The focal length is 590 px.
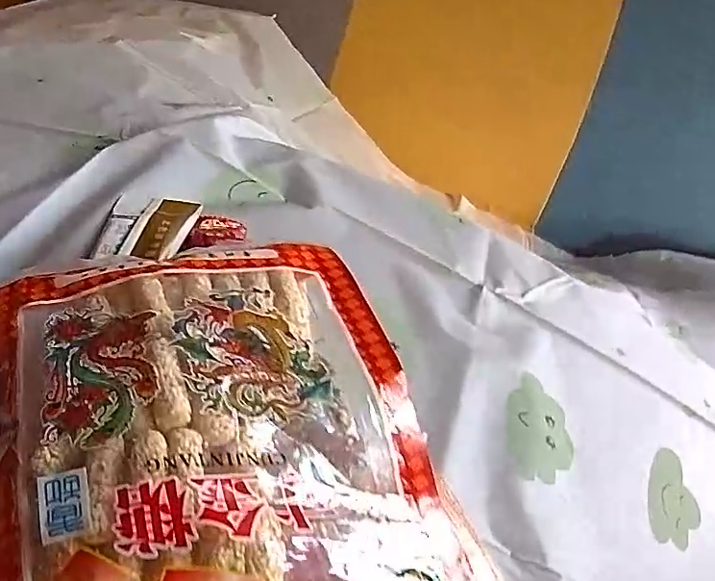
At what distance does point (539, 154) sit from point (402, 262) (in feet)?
1.97

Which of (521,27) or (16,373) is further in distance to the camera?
(521,27)

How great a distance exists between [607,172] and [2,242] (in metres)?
0.82

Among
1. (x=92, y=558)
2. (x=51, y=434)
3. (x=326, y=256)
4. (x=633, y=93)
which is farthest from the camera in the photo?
(x=633, y=93)

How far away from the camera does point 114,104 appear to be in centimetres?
43.1

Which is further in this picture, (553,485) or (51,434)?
(553,485)

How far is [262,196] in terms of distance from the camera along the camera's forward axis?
0.36 m

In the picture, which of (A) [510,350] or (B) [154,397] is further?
(A) [510,350]

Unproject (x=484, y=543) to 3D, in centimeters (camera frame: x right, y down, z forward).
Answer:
(5.6, 9.9, 22.3)

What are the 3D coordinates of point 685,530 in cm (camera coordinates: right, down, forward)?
(18.9, 11.2, 27.1)

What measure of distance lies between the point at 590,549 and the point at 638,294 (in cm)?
58.8

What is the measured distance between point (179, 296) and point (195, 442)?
6.4 centimetres

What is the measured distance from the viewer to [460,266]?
1.210 ft

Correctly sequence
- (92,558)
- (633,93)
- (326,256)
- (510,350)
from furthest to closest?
1. (633,93)
2. (510,350)
3. (326,256)
4. (92,558)

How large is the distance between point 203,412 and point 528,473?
0.543ft

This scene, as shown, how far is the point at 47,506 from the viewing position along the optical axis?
0.13 metres

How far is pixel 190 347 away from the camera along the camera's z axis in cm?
18.2

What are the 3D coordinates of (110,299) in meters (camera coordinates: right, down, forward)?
(-0.087, 0.001, 0.198)

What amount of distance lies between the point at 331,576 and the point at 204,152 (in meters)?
0.29

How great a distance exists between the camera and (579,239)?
885 millimetres

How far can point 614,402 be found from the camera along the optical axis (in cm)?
32.5

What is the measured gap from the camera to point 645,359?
0.37 metres

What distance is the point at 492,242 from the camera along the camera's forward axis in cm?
41.0
